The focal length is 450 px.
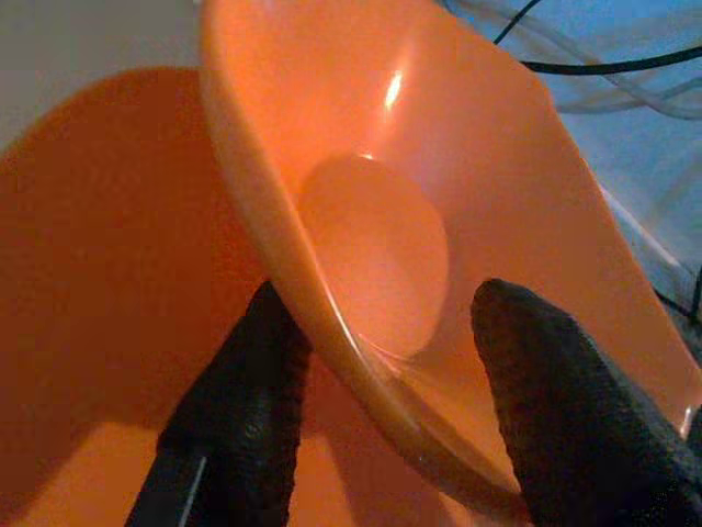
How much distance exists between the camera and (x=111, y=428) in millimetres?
88

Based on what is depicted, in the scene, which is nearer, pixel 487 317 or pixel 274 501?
pixel 274 501

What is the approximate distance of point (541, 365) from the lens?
0.069 m

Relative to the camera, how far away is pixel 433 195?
0.190m

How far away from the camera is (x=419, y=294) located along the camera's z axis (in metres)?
0.159

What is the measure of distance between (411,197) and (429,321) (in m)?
0.056

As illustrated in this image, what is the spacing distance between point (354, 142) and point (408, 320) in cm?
7.2

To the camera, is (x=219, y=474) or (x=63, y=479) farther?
(x=63, y=479)

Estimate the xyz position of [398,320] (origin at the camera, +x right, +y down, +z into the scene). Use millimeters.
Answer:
(15, 17, 147)

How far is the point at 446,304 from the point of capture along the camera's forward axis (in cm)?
16.4

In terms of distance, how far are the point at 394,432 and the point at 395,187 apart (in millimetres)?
129

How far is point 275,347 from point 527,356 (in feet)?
0.135

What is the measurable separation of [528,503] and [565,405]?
1.9cm

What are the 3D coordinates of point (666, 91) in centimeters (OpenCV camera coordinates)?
(26.5, -15.2, 36.8)

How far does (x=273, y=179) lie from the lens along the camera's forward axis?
0.065 metres

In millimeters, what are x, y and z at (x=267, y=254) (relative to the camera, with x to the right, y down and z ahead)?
(-13, -2, 65)

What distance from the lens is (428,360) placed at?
0.465 feet

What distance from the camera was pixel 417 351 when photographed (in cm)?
14.3

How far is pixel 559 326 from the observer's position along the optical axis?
0.243 ft

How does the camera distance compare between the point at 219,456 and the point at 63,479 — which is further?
the point at 63,479
